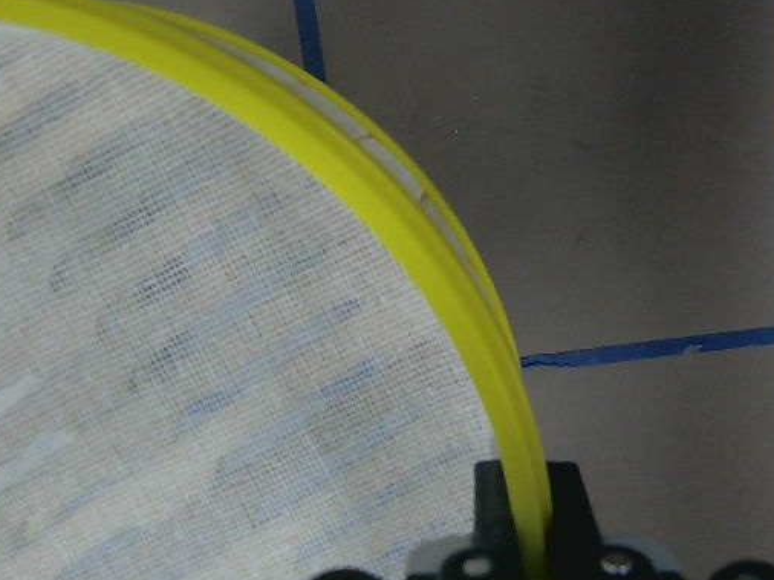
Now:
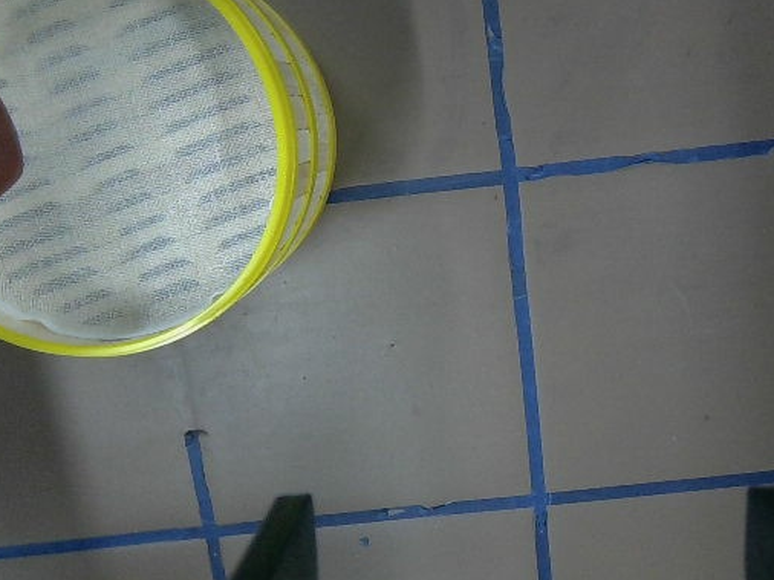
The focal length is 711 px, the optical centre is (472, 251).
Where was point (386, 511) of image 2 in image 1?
out of view
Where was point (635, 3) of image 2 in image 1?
[512, 180]
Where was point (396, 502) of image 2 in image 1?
out of view
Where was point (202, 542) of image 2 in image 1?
out of view
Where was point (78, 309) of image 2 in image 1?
out of view
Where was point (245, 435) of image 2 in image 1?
out of view
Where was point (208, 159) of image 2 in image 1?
out of view
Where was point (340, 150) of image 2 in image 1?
hidden
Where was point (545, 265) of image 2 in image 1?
hidden
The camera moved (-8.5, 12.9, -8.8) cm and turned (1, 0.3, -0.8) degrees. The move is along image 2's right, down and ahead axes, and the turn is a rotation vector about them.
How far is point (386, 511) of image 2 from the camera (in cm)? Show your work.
Match in image 1: out of view, so can't triangulate
Depth ≈ 52.5 cm
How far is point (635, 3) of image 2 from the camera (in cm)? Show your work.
Match in image 1: (512, 180)
Lens distortion: small
With the camera's turn undone = (512, 180) rotated by (-1, -0.3, 0.8) degrees = (509, 193)
Parallax in y = 193 - 3 = 190 px
Pixels from centre = 193 - 251 = -58 px
Depth = (focal length * move down - pixels from centre * move ahead) / parallax = (711 * 12.9 - (-58) * (-8.8)) / 190 = (9171.9 - 510.4) / 190 = 8661.5 / 190 = 45.6 cm
